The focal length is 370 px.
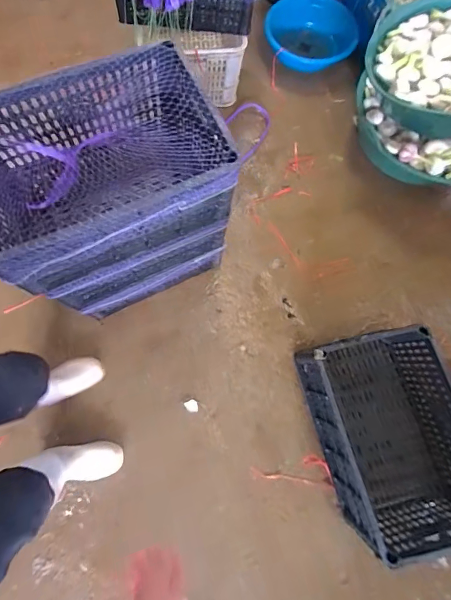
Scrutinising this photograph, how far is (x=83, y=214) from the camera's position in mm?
501

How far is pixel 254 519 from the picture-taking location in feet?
3.703

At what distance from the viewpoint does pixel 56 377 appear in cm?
104.0

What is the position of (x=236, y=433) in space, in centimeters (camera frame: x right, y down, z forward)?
(2.0, 34.7, 114.7)

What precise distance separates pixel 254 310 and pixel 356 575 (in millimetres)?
693

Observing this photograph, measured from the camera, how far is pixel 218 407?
3.785 feet

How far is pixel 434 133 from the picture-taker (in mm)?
1138

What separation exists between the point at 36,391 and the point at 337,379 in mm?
834

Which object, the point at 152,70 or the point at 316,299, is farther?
the point at 316,299

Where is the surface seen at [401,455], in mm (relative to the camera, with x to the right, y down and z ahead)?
(475, 401, 1198)

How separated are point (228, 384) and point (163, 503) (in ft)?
1.142

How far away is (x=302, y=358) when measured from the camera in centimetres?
114.4

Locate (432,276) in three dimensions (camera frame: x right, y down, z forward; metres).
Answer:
(0.666, -0.101, 1.286)

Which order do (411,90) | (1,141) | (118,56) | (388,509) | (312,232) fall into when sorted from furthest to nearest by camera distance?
1. (312,232)
2. (388,509)
3. (411,90)
4. (1,141)
5. (118,56)

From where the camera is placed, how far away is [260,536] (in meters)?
1.128

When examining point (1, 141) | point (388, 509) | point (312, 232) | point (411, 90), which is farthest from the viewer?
point (312, 232)

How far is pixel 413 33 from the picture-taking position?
1022 millimetres

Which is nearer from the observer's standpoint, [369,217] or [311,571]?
[311,571]

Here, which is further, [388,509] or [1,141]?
[388,509]

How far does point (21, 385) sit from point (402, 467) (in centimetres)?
102.9

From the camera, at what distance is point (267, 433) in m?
1.148

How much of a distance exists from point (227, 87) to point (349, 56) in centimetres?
49.5

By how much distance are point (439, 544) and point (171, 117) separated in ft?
3.410
